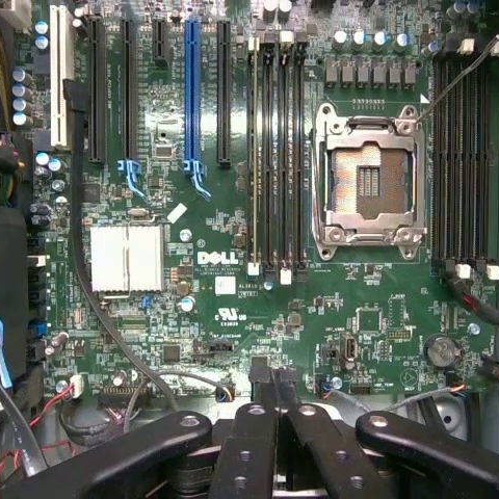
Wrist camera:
A box must be placed so both the CPU socket and the heatsink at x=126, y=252 are to its right in the image. Which one should it sit just beside, the heatsink or the CPU socket?

the heatsink

If this photo were turned upside down, which would then appear higher in it: the CPU socket or the heatsink?

the heatsink

Is this statement true or false: the CPU socket is not to the right of the heatsink?

false

Using screen coordinates where y increases downward, is the dy needed to move a cursor from the heatsink to the CPU socket negative or positive?

negative

